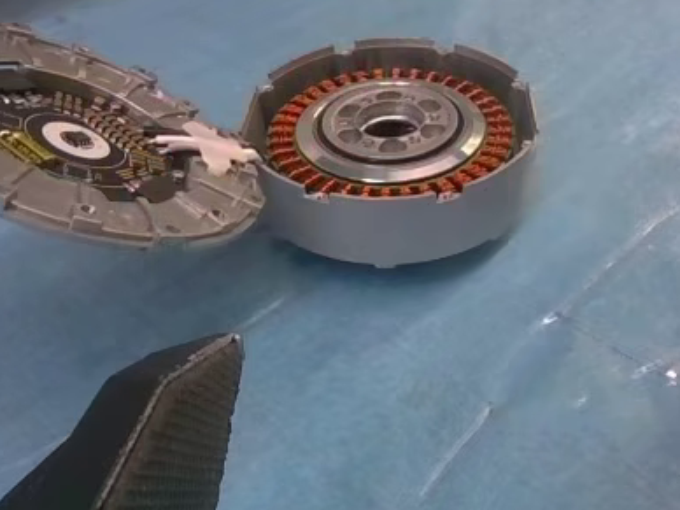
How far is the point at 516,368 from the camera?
0.596ft

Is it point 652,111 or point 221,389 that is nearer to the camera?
point 221,389

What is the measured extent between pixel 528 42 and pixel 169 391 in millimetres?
285

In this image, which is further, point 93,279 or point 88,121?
point 93,279

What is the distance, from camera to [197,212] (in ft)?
0.555

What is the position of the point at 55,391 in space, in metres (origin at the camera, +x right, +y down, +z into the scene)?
(-0.080, 0.039, 0.199)

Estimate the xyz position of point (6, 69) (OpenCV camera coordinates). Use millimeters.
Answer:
(-83, -46, 180)

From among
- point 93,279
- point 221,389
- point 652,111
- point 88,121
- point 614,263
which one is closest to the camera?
point 221,389

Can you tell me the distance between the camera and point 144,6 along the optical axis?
1.299ft

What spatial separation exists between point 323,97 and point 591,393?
0.412ft

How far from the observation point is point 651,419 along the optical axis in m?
0.165

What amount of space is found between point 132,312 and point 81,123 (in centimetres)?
6.2

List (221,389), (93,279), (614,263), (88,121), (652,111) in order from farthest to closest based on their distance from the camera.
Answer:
(652,111) → (93,279) → (614,263) → (88,121) → (221,389)

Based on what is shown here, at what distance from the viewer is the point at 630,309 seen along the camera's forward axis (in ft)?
0.632

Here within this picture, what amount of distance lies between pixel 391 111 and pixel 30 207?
120 mm

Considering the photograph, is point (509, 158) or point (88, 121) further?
point (509, 158)

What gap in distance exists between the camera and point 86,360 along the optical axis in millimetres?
205

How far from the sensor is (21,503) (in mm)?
64

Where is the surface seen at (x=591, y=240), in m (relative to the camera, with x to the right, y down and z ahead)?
(0.080, -0.005, 0.215)

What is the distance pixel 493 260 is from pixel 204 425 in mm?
142

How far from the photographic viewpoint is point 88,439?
0.235 ft

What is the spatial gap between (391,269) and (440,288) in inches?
0.69

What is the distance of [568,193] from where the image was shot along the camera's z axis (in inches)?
9.21
